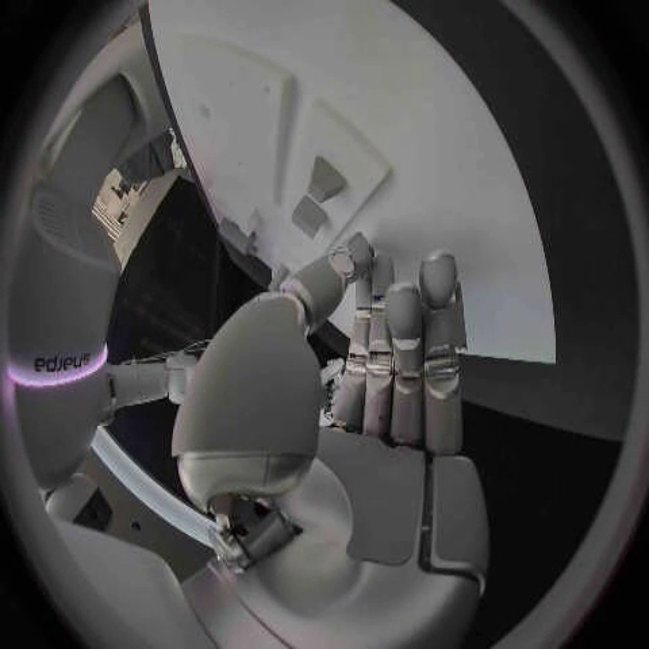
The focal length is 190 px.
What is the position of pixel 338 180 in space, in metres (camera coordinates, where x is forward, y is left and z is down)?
(0.092, -0.006, -0.066)

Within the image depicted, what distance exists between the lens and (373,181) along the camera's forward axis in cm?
8.4

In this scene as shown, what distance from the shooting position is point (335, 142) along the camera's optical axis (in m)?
0.077

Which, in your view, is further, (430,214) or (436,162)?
(430,214)

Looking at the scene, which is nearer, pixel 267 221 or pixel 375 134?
pixel 375 134

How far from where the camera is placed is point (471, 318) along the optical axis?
0.401 feet

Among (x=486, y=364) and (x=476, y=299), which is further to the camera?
(x=486, y=364)

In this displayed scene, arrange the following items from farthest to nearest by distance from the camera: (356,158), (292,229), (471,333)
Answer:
(292,229) → (471,333) → (356,158)

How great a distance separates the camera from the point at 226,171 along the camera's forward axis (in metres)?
0.154

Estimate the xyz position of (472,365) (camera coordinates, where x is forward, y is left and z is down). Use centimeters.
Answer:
(17.7, -17.3, 3.9)

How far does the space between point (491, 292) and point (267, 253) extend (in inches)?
12.45

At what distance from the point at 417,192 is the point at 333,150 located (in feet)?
0.158

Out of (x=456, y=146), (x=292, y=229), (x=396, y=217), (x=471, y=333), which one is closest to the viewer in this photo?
(x=456, y=146)

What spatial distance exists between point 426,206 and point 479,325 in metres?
0.095

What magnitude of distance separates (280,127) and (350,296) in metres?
0.179

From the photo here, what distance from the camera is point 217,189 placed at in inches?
7.79

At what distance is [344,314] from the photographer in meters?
0.313

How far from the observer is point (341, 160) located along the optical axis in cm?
8.4

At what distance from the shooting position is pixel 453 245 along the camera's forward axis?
0.298 feet

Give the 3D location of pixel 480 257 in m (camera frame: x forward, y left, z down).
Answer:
(0.082, -0.089, -0.032)

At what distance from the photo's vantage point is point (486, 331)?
0.120 metres

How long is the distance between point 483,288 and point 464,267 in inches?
0.77
